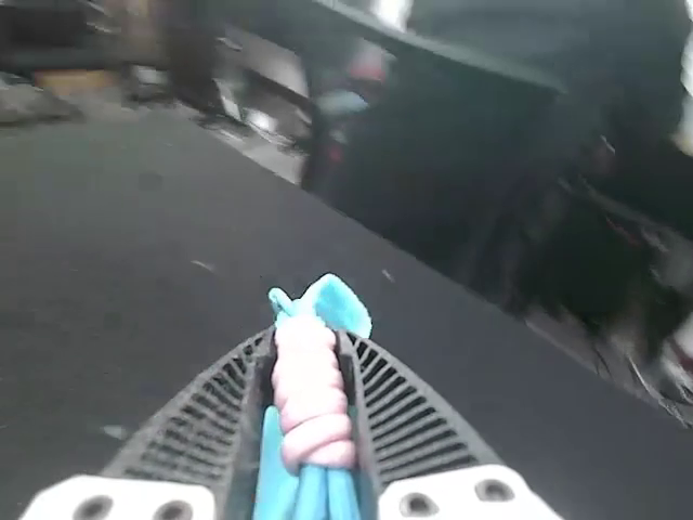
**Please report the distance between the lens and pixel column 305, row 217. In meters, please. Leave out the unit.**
0.558

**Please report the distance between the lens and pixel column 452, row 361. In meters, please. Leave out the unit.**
0.427

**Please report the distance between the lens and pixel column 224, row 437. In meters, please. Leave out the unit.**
0.089

